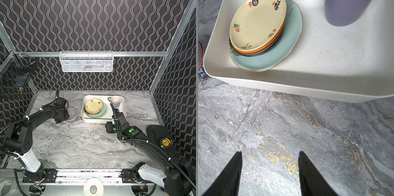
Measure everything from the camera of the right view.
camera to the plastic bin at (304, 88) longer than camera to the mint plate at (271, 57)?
No
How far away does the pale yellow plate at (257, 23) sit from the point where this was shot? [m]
0.254 m
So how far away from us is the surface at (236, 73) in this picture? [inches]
10.9 in
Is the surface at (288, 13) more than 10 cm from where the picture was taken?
Yes
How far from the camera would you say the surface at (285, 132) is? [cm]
23.7 cm
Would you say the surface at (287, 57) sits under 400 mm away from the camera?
Yes
